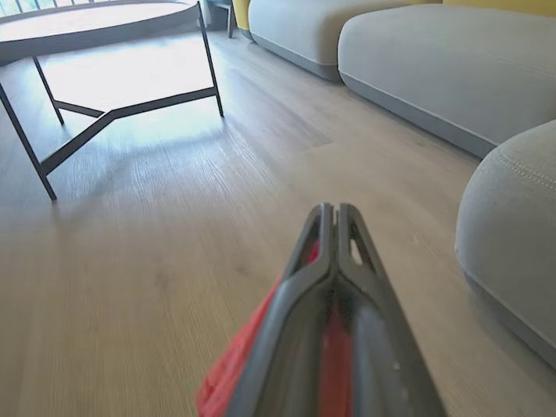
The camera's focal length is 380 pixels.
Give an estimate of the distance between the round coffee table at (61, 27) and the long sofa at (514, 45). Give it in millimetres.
1255
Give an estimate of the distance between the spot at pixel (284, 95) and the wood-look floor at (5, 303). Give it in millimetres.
1263
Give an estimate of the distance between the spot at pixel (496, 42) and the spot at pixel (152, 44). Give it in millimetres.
2553
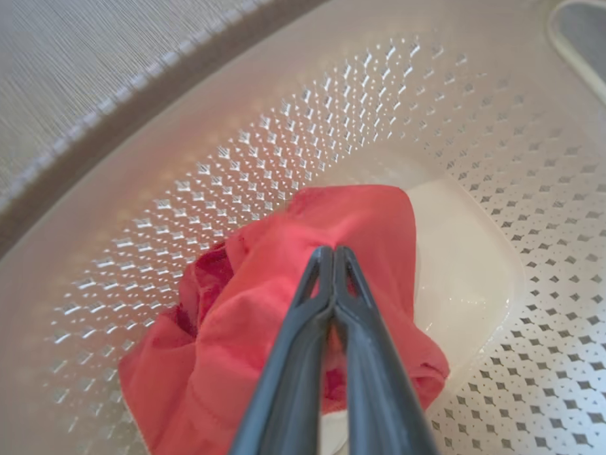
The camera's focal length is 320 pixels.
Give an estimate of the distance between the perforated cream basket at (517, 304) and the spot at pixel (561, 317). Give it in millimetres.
45
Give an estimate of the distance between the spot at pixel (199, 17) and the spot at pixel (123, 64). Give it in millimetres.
87
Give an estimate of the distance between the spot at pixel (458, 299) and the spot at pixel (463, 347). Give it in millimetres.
37
